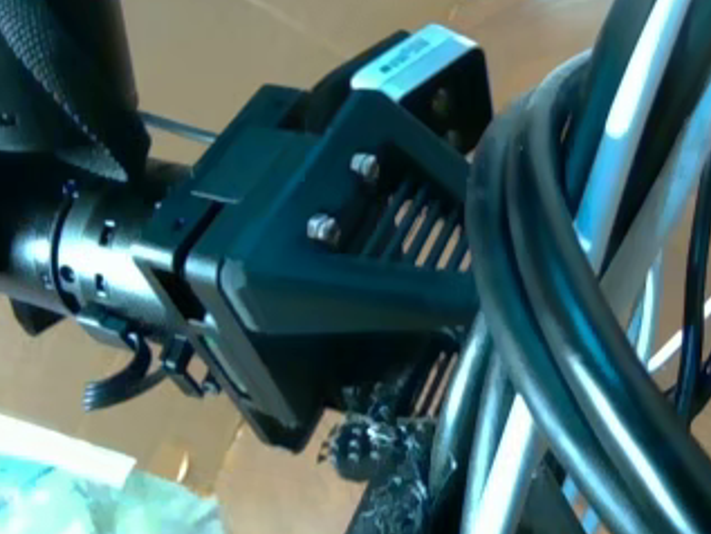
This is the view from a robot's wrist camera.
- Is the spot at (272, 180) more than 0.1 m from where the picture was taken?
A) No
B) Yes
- B
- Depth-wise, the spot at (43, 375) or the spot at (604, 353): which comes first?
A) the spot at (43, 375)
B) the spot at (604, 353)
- B
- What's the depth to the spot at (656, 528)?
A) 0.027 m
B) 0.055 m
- B
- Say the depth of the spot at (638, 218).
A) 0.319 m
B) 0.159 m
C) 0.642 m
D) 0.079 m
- D
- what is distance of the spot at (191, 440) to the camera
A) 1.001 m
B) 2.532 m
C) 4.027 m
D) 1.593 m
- A
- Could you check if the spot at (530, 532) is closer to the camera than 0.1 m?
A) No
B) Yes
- B
